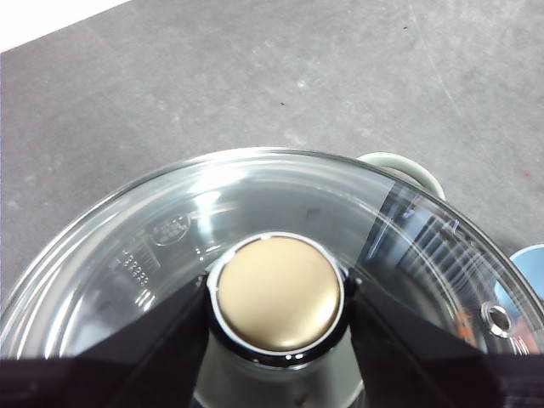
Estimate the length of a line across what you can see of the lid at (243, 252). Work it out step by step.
Real span ≈ 20.6 cm
Edges: (40, 254), (497, 250)
Apparent span = sqrt((497 - 40)^2 + (254 - 250)^2) = 457 px
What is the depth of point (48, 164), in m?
0.40
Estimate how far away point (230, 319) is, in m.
0.10
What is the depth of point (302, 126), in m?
0.43
